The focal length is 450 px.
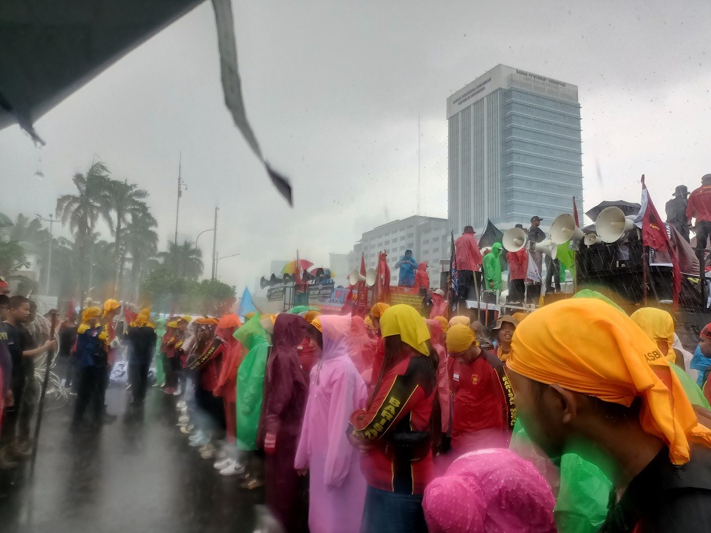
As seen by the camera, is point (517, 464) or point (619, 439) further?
point (517, 464)

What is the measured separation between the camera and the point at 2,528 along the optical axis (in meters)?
4.02

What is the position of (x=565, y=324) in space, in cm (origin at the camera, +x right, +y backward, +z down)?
(46, -99, 13)

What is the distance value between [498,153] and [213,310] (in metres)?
51.7

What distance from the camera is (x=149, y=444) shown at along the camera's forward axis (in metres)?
6.77

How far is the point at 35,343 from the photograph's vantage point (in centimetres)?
602

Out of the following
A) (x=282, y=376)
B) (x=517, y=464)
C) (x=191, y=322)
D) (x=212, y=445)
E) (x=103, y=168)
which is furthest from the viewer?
(x=191, y=322)

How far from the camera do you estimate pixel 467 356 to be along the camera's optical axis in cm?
405

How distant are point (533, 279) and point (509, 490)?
9.59 m

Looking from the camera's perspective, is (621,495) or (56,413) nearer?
(621,495)

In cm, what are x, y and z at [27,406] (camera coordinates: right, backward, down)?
(-464, -637, 199)

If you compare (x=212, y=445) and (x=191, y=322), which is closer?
(x=212, y=445)

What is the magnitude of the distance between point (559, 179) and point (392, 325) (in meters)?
77.7

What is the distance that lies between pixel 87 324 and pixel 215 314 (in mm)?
3522

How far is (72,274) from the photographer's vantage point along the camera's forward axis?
304 centimetres

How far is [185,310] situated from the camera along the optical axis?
1333 centimetres

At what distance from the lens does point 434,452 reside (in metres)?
3.06

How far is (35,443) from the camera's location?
6.20 metres

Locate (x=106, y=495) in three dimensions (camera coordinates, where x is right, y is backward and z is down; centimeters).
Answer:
(-262, -474, 241)

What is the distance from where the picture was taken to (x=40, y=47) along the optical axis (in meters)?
1.61

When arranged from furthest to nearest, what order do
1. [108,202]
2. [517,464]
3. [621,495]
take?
1. [108,202]
2. [517,464]
3. [621,495]

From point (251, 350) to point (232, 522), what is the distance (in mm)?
1857

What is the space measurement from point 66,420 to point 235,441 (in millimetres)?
4116
